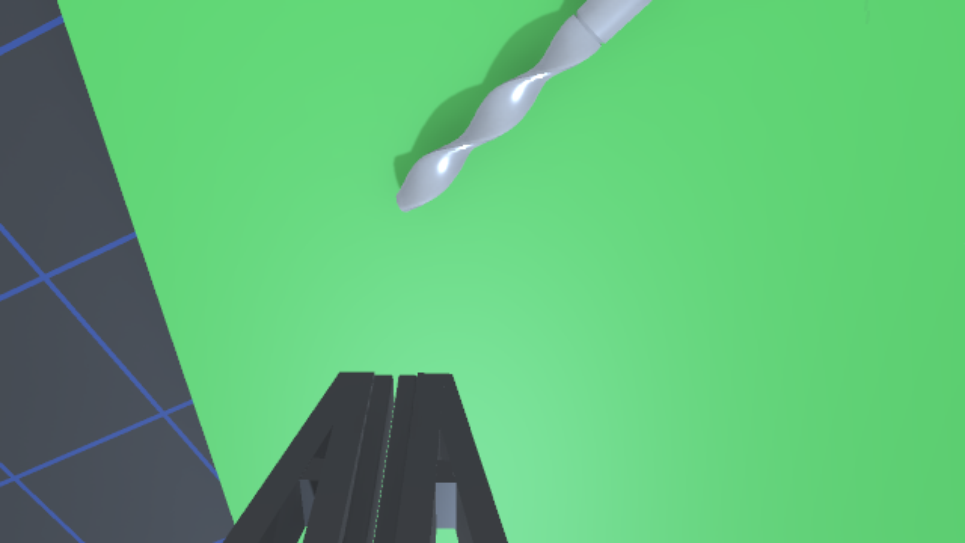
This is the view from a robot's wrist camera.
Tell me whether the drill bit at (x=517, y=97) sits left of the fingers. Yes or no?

No.

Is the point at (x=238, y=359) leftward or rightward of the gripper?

left

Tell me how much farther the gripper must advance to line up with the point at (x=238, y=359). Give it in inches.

1.5

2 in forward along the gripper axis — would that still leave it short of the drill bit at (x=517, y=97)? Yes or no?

No.

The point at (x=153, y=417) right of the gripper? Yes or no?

No.

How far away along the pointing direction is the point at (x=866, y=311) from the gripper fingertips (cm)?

4.6

